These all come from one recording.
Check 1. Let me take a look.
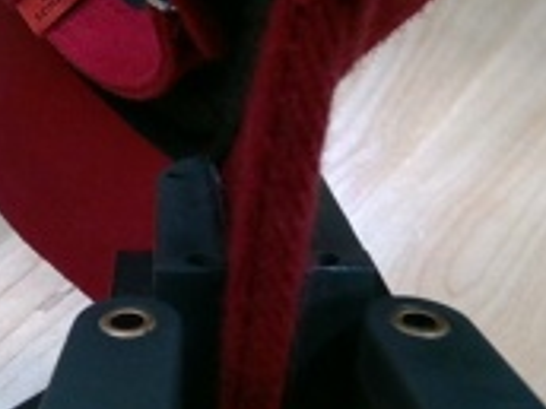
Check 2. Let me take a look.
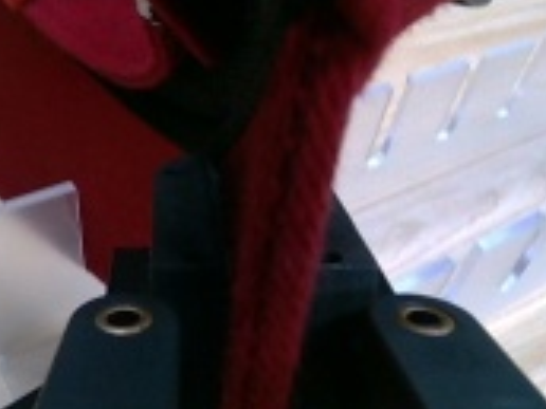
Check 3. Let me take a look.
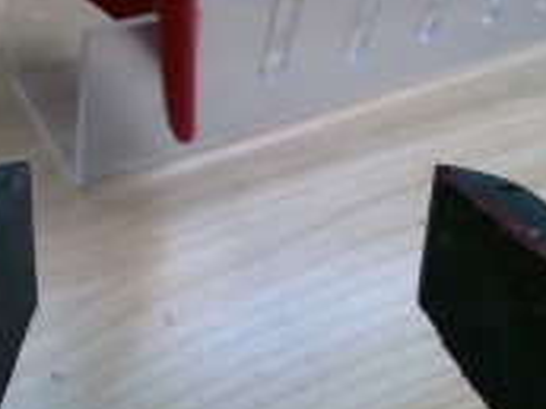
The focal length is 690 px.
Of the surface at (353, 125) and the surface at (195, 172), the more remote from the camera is the surface at (353, 125).
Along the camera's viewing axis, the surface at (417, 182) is 33.4 centimeters out.
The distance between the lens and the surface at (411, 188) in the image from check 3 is 33.1 centimeters.
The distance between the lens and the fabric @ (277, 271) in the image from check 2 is 7.1 centimeters.
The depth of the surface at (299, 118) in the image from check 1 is 6.7 centimeters.
